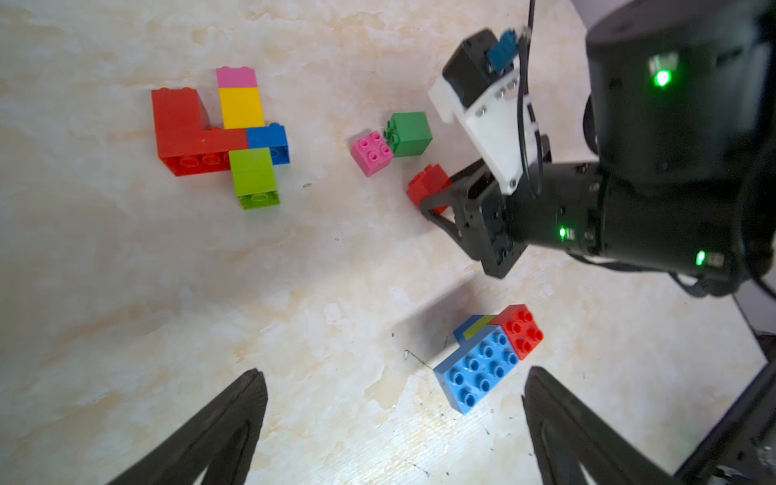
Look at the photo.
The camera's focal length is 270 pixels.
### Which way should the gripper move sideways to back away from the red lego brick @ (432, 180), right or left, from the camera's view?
Left.

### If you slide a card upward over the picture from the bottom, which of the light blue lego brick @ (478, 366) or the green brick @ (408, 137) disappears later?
The green brick.

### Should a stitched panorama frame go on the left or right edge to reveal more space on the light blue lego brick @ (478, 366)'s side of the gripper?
Right.

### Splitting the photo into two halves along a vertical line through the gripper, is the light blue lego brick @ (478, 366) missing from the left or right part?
Left.

